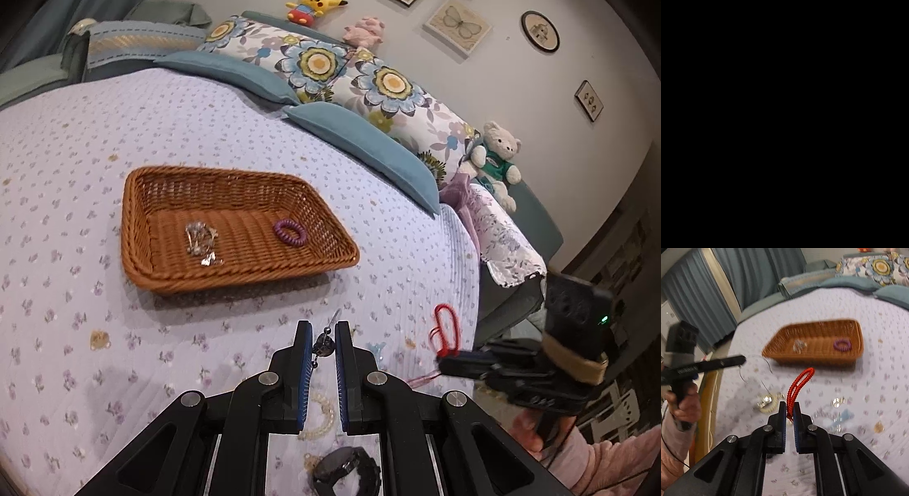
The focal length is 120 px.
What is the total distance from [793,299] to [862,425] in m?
1.235

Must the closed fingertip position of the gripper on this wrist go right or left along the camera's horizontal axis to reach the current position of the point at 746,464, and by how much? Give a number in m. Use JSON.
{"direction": "left", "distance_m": 0.026}

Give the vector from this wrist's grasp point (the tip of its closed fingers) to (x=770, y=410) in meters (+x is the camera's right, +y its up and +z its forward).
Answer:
(-0.039, -0.052, 0.141)

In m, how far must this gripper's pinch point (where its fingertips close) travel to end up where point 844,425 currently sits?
0.132

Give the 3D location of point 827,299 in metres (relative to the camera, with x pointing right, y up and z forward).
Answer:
(0.295, 0.511, 0.672)

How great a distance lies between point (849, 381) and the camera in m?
0.243

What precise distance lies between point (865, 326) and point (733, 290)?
7.404 ft

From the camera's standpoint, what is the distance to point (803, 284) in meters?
0.970

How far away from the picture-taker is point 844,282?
635 mm

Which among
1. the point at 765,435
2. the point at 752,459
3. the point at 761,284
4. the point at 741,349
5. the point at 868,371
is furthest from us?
the point at 761,284

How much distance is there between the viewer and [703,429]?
1.937 ft

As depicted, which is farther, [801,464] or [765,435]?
[801,464]

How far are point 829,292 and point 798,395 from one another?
0.931 metres

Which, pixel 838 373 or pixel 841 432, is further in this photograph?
pixel 838 373

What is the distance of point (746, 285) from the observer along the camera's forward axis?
170.5 cm

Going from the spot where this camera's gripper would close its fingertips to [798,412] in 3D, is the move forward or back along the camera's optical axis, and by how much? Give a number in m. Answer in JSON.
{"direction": "back", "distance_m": 0.027}

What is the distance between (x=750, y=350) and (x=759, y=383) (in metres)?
0.235

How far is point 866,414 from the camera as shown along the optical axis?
0.174m

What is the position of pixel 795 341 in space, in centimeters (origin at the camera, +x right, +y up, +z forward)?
(3.6, 10.6, 39.0)

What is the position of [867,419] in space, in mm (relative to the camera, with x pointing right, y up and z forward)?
(155, -89, 166)

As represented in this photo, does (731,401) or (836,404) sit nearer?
(836,404)

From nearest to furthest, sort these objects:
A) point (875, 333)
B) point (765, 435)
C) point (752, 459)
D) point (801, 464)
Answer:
1. point (752, 459)
2. point (765, 435)
3. point (801, 464)
4. point (875, 333)

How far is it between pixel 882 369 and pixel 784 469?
12.33 inches

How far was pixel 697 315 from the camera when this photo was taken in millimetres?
1646

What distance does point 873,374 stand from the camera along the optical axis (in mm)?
221

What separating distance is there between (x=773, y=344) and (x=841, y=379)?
0.248 m

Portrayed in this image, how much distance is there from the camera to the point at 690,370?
12.2 centimetres
